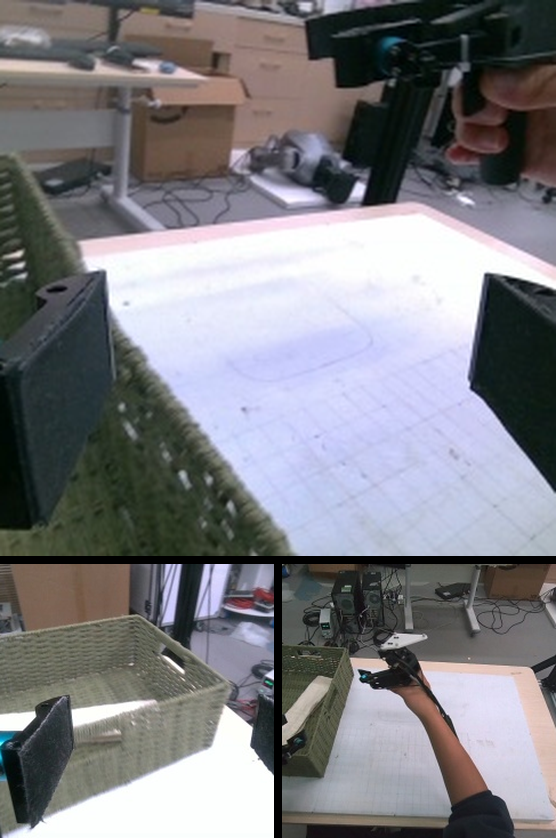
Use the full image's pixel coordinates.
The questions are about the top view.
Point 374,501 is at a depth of 0.306 m.
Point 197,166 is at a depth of 2.676 m.
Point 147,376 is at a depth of 0.183 m.
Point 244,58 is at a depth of 2.875 m.
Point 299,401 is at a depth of 0.370 m.
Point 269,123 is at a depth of 3.178 m.
